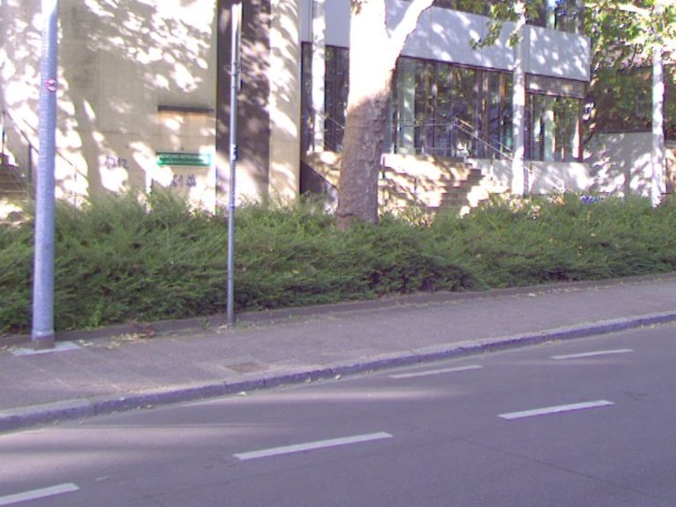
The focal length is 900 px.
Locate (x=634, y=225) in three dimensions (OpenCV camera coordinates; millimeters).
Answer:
(5108, -463, 15300)

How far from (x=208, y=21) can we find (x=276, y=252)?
30.5ft

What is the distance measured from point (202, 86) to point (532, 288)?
8692 mm

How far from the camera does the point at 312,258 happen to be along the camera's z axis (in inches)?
418

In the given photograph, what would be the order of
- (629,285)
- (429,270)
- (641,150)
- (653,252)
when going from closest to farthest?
1. (429,270)
2. (629,285)
3. (653,252)
4. (641,150)

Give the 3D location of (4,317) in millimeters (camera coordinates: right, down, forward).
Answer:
(-3008, 546, 8191)

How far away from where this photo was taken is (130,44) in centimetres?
1717

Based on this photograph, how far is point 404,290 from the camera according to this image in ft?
37.1

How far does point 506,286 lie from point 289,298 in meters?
3.57

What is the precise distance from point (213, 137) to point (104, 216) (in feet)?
28.0

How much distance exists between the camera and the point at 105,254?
30.3 feet

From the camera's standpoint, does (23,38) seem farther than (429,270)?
Yes

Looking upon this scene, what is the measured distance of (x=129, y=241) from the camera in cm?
979

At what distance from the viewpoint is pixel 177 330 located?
8.90 metres

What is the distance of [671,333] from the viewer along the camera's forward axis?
32.6ft

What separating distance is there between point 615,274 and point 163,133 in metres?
9.06

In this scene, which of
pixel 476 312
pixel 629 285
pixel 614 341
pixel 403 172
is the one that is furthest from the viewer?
pixel 403 172

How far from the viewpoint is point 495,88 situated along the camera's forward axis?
3662 centimetres

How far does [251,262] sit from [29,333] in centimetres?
267

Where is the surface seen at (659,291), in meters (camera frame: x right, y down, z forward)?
(4.62, 0.52, 12.88)

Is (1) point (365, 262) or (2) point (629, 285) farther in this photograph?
(2) point (629, 285)

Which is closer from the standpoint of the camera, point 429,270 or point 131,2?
point 429,270

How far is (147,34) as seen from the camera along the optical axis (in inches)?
683
